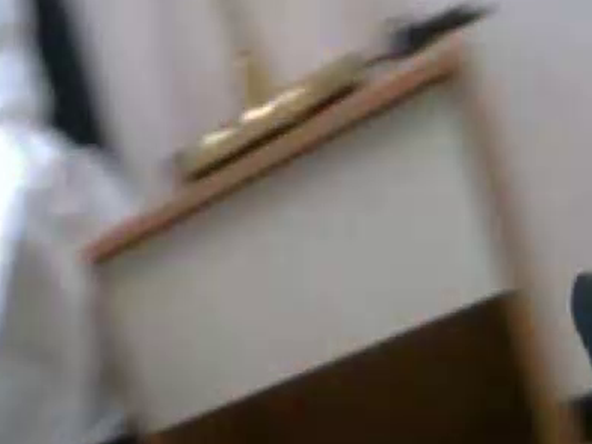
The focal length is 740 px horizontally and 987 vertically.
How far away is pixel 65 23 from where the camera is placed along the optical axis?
3.373 ft

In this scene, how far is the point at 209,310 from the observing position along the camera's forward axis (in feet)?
2.309

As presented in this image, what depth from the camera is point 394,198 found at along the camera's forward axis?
65.2 centimetres

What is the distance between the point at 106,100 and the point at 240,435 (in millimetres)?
407

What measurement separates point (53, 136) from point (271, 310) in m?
0.443

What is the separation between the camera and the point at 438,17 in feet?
2.847

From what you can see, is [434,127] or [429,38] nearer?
[434,127]

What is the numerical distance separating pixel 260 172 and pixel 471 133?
0.180 metres

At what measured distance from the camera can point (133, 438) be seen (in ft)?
2.698

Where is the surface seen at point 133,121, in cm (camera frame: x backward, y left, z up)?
(-104.6, 23.4, 10.7)

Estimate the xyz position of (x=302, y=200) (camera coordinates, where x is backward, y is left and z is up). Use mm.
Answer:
(-667, -4, 14)

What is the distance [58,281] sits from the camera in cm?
59.0

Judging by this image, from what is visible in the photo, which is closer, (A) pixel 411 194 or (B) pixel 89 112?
(A) pixel 411 194

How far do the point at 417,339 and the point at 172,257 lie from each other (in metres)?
0.404

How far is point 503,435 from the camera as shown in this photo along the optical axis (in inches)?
36.79

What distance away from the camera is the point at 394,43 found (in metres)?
0.941

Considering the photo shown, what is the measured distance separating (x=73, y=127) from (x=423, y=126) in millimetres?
559

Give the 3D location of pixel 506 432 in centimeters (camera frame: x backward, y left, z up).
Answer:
(-93.9, -25.5, -19.6)

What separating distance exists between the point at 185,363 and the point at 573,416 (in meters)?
0.529

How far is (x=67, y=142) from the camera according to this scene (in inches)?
39.00
